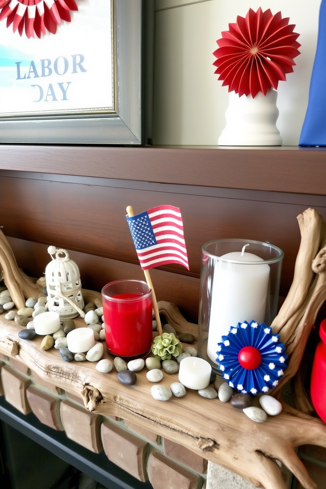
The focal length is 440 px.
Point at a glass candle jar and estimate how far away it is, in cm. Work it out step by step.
Location: (236, 289)
Opposite edges: (203, 358), (258, 241)
Apparent size = √((258 − 203)² + (358 − 241)²) = 129 px
Actual size ≈ 16.0 cm
Depth = focal length × actual size / apparent size = 440 × 16.0 / 129 = 54.6 cm
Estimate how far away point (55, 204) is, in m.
0.798
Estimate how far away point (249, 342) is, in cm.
51.0
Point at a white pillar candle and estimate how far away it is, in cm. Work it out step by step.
Location: (236, 295)
Opposite edges: (212, 360), (248, 244)
Apparent size = √((248 − 212)² + (360 − 244)²) = 121 px
Actual size ≈ 14.7 cm
Depth = focal length × actual size / apparent size = 440 × 14.7 / 121 = 53.5 cm
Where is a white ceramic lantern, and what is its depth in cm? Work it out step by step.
Location: (63, 285)
Opposite edges: (56, 248), (70, 318)
Apparent size = √((70 − 56)² + (318 − 248)²) = 71 px
Actual size ≈ 11.2 cm
Depth = focal length × actual size / apparent size = 440 × 11.2 / 71 = 69.4 cm
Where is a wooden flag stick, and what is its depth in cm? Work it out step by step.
Location: (149, 284)
Opposite edges: (129, 205), (161, 334)
Apparent size = √((161 − 129)² + (334 − 205)²) = 133 px
Actual size ≈ 18.1 cm
Depth = focal length × actual size / apparent size = 440 × 18.1 / 133 = 59.9 cm
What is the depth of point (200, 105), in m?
0.613
